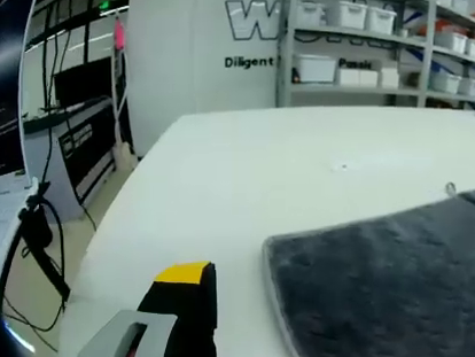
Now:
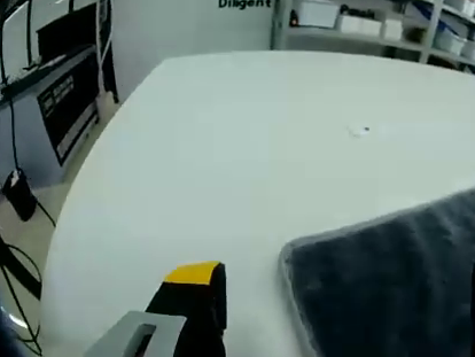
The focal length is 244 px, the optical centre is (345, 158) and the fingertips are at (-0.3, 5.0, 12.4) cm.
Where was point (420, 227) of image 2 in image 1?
[374, 231]
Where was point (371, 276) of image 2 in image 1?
[333, 266]
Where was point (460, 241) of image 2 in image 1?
[409, 240]
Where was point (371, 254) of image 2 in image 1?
[334, 249]
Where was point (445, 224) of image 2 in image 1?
[395, 228]
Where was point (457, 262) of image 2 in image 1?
[402, 254]
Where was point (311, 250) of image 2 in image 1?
[287, 244]
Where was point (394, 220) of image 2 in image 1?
[352, 226]
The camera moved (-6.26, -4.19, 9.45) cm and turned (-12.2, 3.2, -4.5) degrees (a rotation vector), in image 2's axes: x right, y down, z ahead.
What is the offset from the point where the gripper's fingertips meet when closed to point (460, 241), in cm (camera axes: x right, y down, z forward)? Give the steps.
Match in image 1: (409, 240)
Lens distortion: too large to triangulate
Estimated depth ≈ 22.7 cm
Right of the camera ≈ 12.1 cm
Down from the camera ≈ 8.8 cm
From the fingertips = (right, down, depth) - fingertips = (12.1, 8.8, 22.7) - (-0.3, 5.0, 12.4) = (12.4, 3.8, 10.3) cm
If I closed now, would that point be between the fingertips? no
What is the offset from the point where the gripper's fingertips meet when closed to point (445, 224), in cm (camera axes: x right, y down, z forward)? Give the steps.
Match in image 1: (395, 228)
Lens distortion: too large to triangulate
Estimated depth ≈ 24.5 cm
Right of the camera ≈ 11.0 cm
Down from the camera ≈ 7.2 cm
From the fingertips = (right, down, depth) - fingertips = (11.0, 7.2, 24.5) - (-0.3, 5.0, 12.4) = (11.3, 2.2, 12.1) cm
If I closed now, would that point be between the fingertips? no
